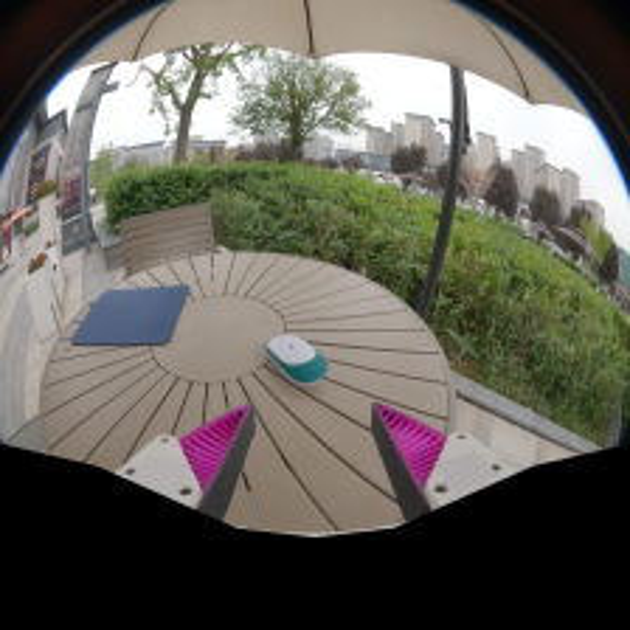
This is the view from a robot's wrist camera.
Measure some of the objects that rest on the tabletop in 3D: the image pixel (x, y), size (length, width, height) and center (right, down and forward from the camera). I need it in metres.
white and teal computer mouse: [299, 361], [0.090, 0.051, 0.028], [-0.028, 0.064, 0.333] m

